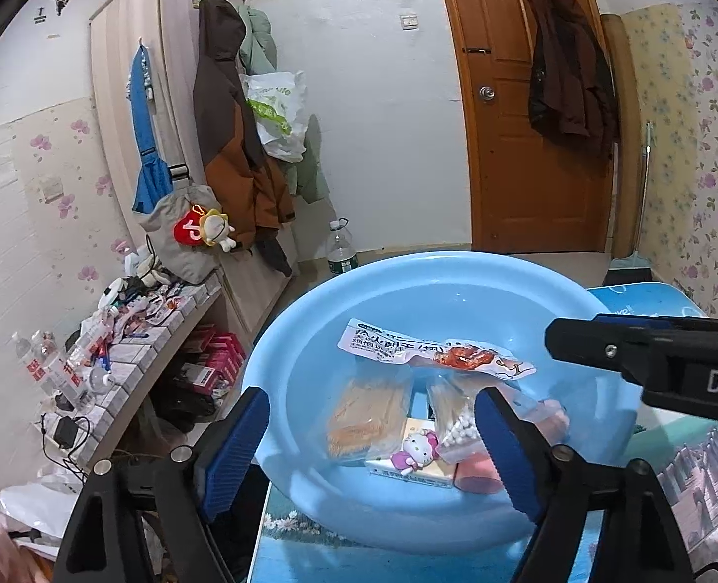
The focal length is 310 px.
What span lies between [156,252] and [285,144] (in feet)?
1.877

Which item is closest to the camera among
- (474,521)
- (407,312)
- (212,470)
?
(212,470)

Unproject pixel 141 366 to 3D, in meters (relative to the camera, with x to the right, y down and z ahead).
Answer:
(-0.552, 0.179, 0.612)

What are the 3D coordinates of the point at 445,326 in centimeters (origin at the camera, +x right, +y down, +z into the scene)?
(8.3, 3.3, 28.6)

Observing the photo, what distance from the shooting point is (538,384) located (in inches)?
8.73

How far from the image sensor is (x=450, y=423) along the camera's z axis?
0.576 ft

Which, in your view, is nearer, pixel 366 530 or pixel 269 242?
pixel 366 530

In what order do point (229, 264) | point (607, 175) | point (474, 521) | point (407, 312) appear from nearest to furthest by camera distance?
1. point (474, 521)
2. point (407, 312)
3. point (229, 264)
4. point (607, 175)

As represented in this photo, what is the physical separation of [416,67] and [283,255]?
1115 millimetres

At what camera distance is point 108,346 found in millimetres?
678

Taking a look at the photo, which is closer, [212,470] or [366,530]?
[212,470]

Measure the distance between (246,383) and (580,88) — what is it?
160.9cm

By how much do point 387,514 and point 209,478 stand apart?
7.8cm

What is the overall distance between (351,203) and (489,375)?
1485 millimetres

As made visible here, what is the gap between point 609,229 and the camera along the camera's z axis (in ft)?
4.449

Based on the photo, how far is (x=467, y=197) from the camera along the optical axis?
1.484 metres

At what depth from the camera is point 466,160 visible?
1.380 metres

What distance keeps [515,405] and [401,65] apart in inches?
60.13

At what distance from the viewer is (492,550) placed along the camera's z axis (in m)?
0.127

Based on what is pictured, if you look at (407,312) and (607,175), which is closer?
(407,312)

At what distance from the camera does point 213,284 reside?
96.7 cm

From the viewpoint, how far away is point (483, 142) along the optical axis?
1303mm

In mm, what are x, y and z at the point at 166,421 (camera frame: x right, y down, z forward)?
(-623, 403, 774)
